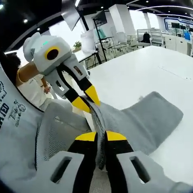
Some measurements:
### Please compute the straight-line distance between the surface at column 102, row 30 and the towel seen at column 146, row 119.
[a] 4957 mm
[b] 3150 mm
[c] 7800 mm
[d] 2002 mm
[d] 2002 mm

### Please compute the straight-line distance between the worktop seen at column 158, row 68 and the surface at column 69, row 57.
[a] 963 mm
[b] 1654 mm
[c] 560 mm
[c] 560 mm

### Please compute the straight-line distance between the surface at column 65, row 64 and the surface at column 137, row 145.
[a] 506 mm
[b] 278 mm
[b] 278 mm

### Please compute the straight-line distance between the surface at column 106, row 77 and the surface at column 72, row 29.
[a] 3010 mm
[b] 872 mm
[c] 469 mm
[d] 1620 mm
[b] 872 mm

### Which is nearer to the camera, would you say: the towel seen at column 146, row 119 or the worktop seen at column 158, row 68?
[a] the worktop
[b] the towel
[b] the towel

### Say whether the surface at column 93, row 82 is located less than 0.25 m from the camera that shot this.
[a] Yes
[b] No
[b] No

